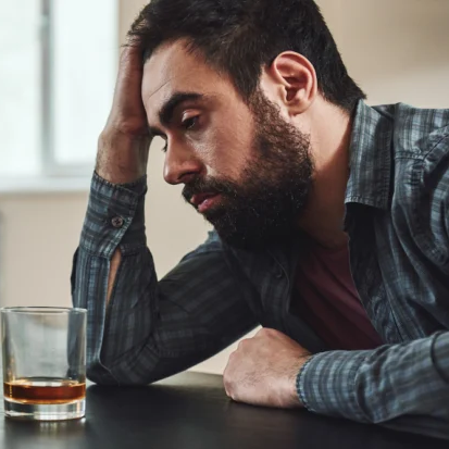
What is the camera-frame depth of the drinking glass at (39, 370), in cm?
130.0
